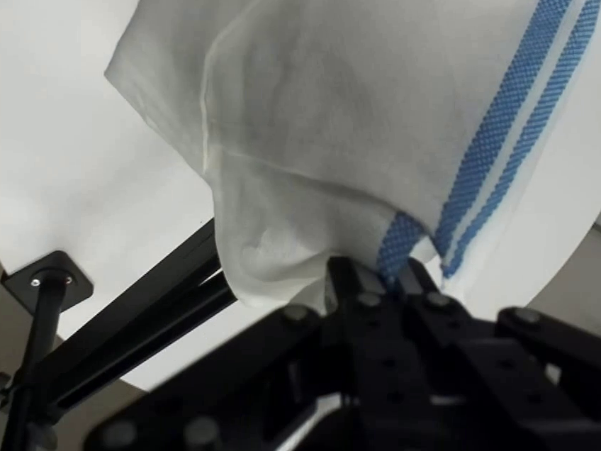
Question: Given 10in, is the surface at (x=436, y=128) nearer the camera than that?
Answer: yes

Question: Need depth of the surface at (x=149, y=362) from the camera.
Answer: 75.5cm

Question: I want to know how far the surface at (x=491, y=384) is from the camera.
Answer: 9.6cm

